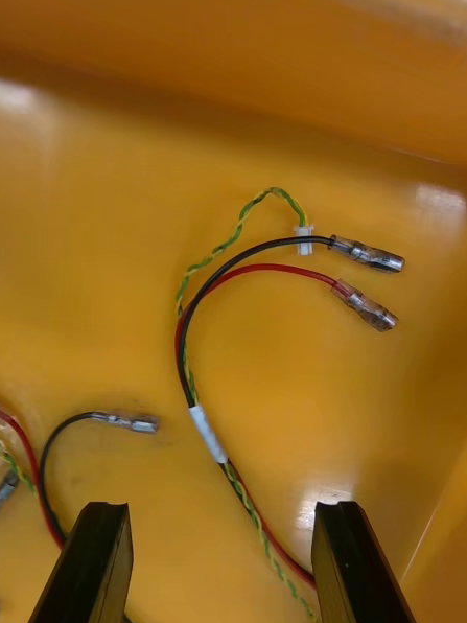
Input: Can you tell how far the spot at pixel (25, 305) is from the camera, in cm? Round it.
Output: 13cm
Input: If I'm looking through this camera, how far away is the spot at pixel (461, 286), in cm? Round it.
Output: 13cm
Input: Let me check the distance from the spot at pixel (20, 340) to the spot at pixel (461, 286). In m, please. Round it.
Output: 0.14m
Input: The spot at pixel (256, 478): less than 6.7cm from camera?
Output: no
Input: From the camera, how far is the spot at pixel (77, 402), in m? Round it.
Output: 0.14m
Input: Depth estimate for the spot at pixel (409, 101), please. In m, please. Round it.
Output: 0.08m
